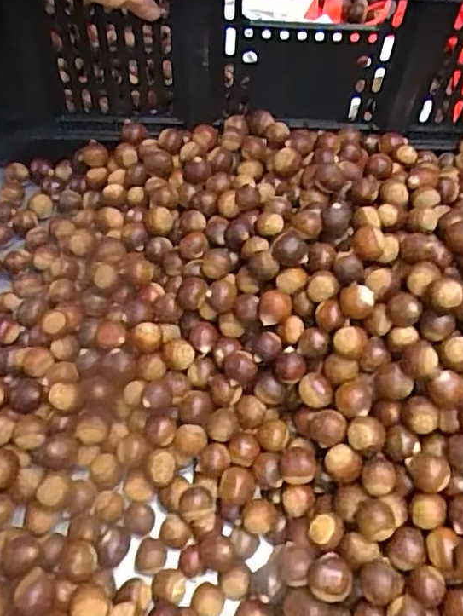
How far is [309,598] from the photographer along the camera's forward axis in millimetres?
371

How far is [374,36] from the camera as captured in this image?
18.24 inches

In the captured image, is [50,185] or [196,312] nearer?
[196,312]

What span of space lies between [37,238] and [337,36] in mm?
307

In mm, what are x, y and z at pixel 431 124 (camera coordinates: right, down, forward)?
(192, -176, 552)

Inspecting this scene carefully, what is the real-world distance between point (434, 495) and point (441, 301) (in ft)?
0.39

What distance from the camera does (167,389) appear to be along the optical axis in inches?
16.76

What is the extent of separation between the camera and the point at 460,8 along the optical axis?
0.44 meters

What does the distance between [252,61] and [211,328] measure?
0.754 ft

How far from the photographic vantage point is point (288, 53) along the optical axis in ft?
1.59

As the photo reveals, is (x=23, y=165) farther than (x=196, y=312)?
Yes

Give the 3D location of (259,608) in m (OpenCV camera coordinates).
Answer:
(0.017, 0.182, 0.388)

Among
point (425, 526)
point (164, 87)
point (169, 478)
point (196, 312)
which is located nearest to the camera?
point (425, 526)

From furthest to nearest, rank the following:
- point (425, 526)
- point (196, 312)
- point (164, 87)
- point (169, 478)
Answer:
point (164, 87)
point (196, 312)
point (169, 478)
point (425, 526)

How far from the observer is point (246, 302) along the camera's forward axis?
1.421ft

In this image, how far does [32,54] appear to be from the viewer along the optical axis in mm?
453

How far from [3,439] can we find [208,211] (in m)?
0.22

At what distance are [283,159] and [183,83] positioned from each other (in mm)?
125

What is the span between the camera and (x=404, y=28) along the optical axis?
1.502ft

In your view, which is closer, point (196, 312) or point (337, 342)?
point (337, 342)

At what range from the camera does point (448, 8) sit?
43.9cm

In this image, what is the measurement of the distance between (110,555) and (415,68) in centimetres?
44.5

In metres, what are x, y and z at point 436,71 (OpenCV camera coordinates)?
(0.180, -0.207, 0.501)
